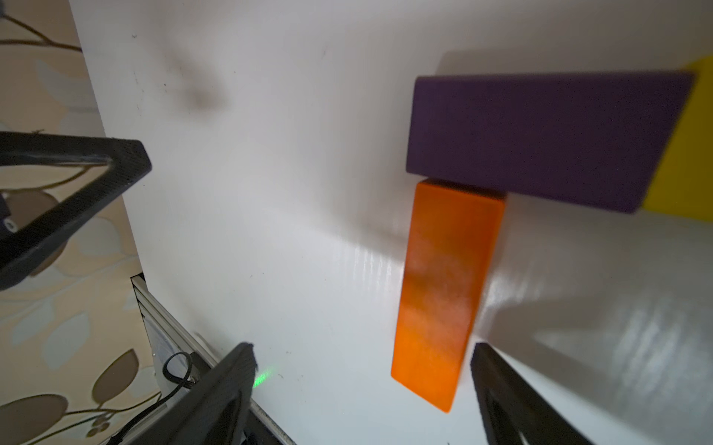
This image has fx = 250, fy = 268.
Q1. Is the gripper pointing at the long orange bar located at (456, 217) tightly enough, meaning within 36 mm?
a: No
b: Yes
A1. a: No

Q2. left/right distance from the fingertips to the purple block located at (555, 136)
a: right by 48 mm
b: left by 48 mm
A2. a: right by 48 mm

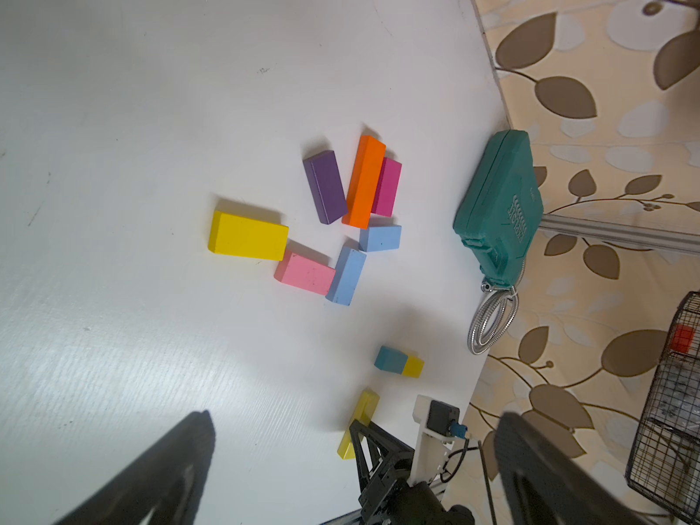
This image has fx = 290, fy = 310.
Q3. Is the gripper pointing at the pink block located at (299, 272) tightly enough, meaning within 30 mm?
a: Yes
b: No
A3. b: No

Q4. left/right distance from the fingertips to the teal block located at (392, 359)
a: right by 54 mm
b: left by 54 mm
A4. a: right by 54 mm

